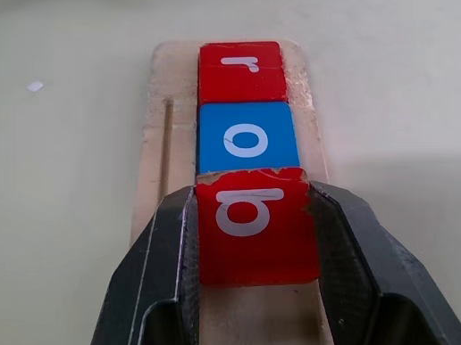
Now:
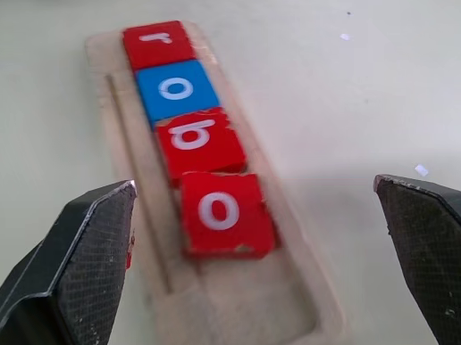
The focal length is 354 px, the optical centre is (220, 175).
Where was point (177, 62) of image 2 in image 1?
[258, 103]
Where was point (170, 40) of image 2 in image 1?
[257, 68]
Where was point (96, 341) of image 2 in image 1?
on the gripper
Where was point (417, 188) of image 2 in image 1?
on the gripper
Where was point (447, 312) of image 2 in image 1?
on the gripper
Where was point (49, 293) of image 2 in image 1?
on the gripper
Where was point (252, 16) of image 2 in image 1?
[368, 35]
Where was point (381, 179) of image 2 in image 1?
on the gripper
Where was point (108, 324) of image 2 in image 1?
on the gripper
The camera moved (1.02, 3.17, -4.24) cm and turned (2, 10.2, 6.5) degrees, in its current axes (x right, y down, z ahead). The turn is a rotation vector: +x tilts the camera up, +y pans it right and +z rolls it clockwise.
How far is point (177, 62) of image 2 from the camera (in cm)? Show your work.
In image 1: (258, 103)
Lens distortion: small
Without the rotation = (258, 103) rotated by (-2, -10.2, -6.5) degrees = (187, 116)
Parallax in y = 116 - 62 = 54 px
Pixels from centre = 116 - 175 = -59 px
Depth = (focal length * move down - pixels from centre * move ahead) / parallax = (354 * 3.17 - (-59) * (-4.24)) / 54 = (1122.18 - 250.16) / 54 = 872.02 / 54 = 16.1 cm
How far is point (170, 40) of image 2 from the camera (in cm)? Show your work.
In image 1: (257, 68)
Lens distortion: small
Without the rotation = (257, 68) rotated by (-2, -10.2, -6.5) degrees = (182, 81)
Parallax in y = 81 - 40 = 41 px
Pixels from centre = 81 - 175 = -94 px
Depth = (focal length * move down - pixels from centre * move ahead) / parallax = (354 * 3.17 - (-94) * (-4.24)) / 41 = (1122.18 - 398.56) / 41 = 723.62 / 41 = 17.6 cm
